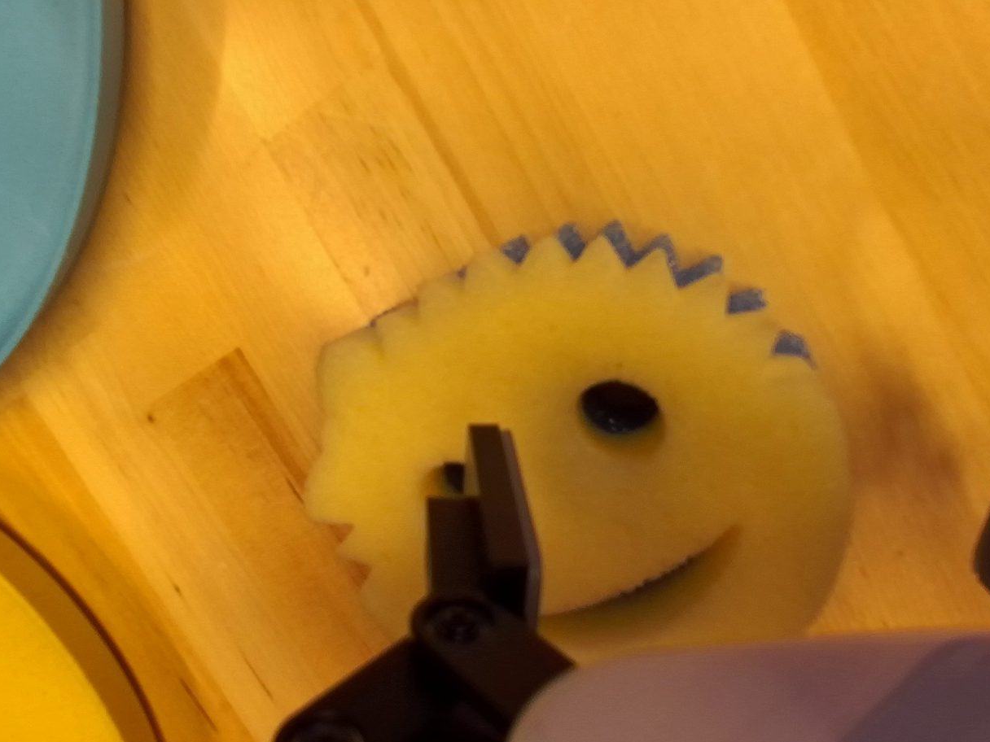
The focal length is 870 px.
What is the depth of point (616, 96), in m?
0.176
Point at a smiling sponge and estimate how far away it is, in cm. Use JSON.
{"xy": [592, 345], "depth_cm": 16.1}
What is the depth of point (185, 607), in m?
0.261
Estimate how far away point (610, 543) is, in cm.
17.2
